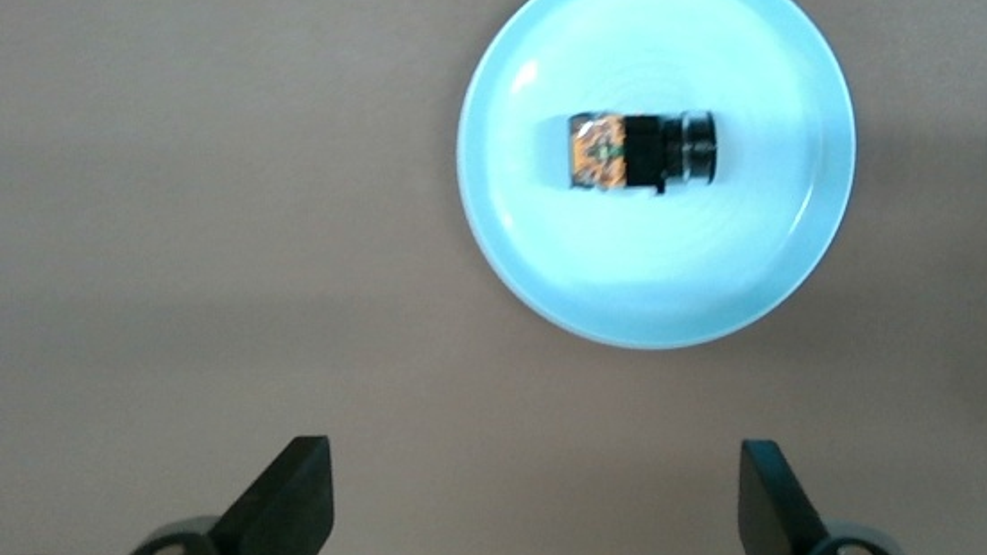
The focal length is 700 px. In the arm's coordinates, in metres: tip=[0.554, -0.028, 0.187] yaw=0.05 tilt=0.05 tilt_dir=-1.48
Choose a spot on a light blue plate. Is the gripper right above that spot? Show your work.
Light blue plate: pixel (538, 271)
Spot straight below the gripper: (557, 292)
Offset right in the image ≈ -0.009 m
Offset up in the image ≈ 0.010 m
Image right, in the arm's axes = (cos(yaw), sin(yaw)) = (cos(0.05), sin(0.05)) = (0.999, 0.050)
Image up, in the arm's axes = (-sin(yaw), cos(yaw)) = (-0.050, 0.999)
Move = offset right · image right + offset up · image up = -0.009 · (0.999, 0.050) + 0.010 · (-0.050, 0.999) = (-0.009, 0.010) m
Goal = tip + move = (0.554, -0.028) + (-0.009, 0.010) = (0.545, -0.018) m
Length of the move = √((-0.009)² + 0.010²) = 0.013 m
Lined up (within 0.02 m)? 0.013 < 0.02, so yes
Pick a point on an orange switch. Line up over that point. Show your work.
Orange switch: pixel (642, 151)
Spot straight below the gripper: (557, 292)
Offset right in the image ≈ 0.040 m
Offset up in the image ≈ 0.069 m
Image right, in the arm's axes = (cos(yaw), sin(yaw)) = (cos(0.05), sin(0.05)) = (0.999, 0.050)
Image up, in the arm's axes = (-sin(yaw), cos(yaw)) = (-0.050, 0.999)
Move = offset right · image right + offset up · image up = 0.040 · (0.999, 0.050) + 0.069 · (-0.050, 0.999) = (0.037, 0.071) m
Goal = tip + move = (0.554, -0.028) + (0.037, 0.071) = (0.591, 0.043) m
Length of the move = √(0.037² + 0.071²) = 0.080 m
Lined up to begin with (within 0.02 m)? 0.080 ≥ 0.02, so no
